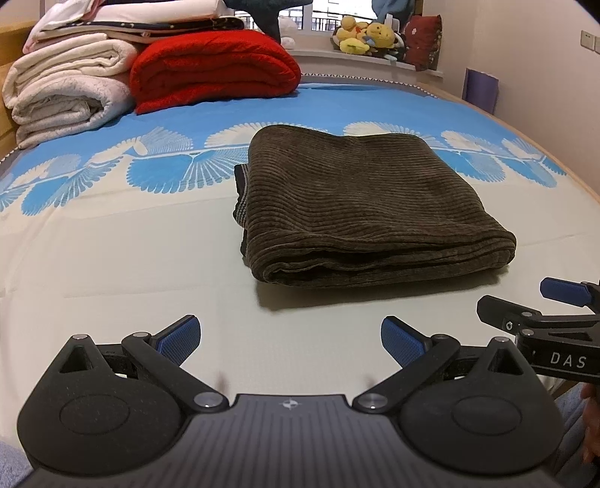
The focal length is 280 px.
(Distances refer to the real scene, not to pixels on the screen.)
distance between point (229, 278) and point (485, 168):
24 inches
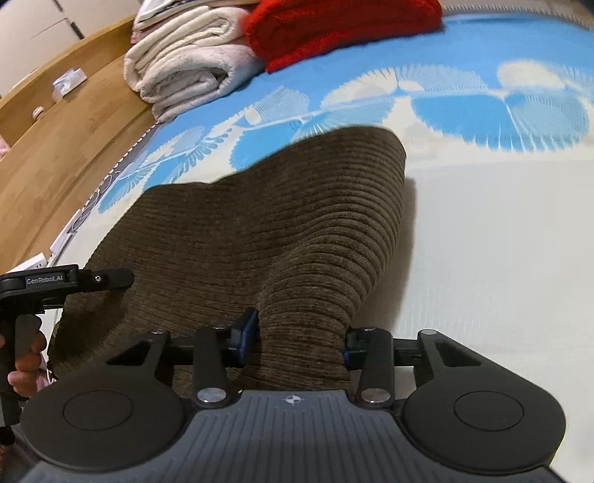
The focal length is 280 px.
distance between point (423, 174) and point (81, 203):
43 inches
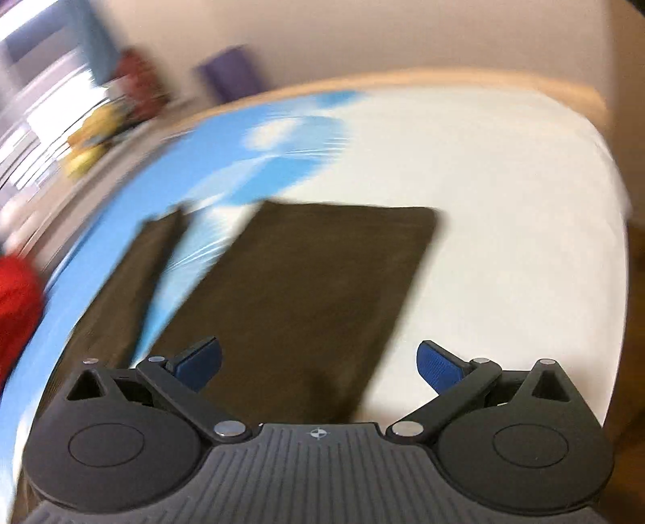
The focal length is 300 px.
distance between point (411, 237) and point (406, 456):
9 inches
